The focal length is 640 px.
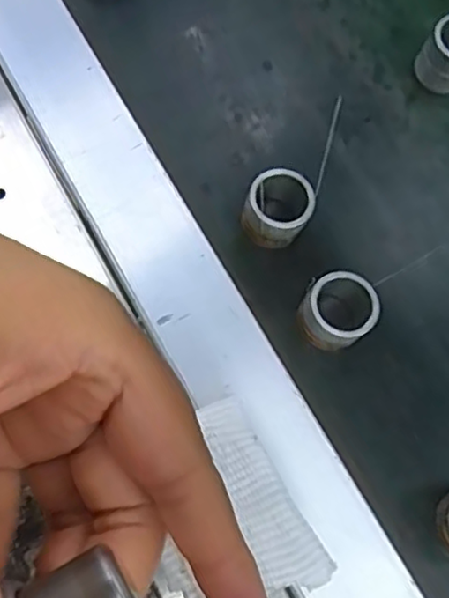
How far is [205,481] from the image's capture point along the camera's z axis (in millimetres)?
155

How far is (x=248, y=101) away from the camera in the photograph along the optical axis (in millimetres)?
291

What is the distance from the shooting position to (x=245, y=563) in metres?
0.160

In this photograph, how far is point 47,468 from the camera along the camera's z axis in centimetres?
17.5

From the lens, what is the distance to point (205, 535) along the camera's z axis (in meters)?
0.156

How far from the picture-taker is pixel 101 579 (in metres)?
0.136

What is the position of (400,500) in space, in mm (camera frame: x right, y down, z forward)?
(63, 75, 248)

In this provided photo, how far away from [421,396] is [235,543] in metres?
0.129

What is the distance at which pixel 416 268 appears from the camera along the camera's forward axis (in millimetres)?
275

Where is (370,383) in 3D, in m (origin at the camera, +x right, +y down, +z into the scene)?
(0.056, 0.033, 0.262)

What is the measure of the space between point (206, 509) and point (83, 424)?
0.036 meters

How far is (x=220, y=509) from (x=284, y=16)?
0.785 feet

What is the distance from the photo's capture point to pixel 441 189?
0.286 meters

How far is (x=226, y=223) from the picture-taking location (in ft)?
0.905

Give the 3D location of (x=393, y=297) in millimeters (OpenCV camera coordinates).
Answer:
(67, -1, 270)

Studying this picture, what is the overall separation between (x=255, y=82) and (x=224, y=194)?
5.8 centimetres

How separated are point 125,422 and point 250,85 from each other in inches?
7.69

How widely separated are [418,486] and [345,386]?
0.146 feet
